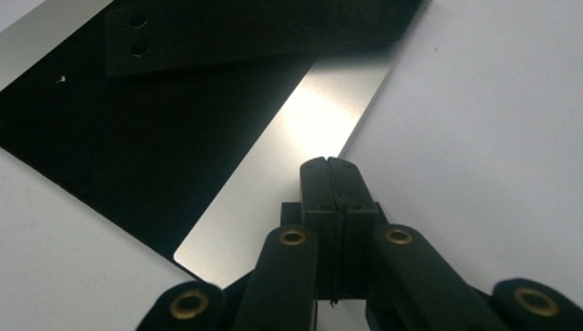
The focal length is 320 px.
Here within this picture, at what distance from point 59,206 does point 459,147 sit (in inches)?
5.86

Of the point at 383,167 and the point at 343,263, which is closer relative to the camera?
the point at 343,263

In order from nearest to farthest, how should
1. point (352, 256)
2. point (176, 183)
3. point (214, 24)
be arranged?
1. point (352, 256)
2. point (176, 183)
3. point (214, 24)

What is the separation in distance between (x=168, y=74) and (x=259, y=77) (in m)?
0.036

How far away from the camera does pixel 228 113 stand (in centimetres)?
11.5

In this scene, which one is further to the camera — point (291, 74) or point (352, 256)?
point (291, 74)

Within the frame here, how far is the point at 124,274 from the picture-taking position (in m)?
0.103

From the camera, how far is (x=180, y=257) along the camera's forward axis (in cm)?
9.4

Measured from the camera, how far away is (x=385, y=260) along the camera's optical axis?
6.2 centimetres

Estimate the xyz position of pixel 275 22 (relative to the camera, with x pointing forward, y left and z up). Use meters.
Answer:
(0.147, 0.007, 0.066)

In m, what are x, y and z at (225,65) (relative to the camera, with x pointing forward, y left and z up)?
(0.128, 0.026, 0.040)

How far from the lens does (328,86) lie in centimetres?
13.6

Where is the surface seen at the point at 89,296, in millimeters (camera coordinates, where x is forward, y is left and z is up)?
(101, 63, -41)

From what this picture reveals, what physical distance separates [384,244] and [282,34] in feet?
0.347

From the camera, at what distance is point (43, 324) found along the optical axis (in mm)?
97

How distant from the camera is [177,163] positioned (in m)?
0.101

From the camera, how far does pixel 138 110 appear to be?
0.115 meters

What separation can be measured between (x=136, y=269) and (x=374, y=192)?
0.274ft

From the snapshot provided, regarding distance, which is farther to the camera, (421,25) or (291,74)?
(421,25)

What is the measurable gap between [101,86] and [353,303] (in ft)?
0.385

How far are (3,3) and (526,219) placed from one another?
0.249m

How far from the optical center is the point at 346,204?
7.6 centimetres

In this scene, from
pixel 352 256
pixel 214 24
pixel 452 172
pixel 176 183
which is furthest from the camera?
pixel 214 24
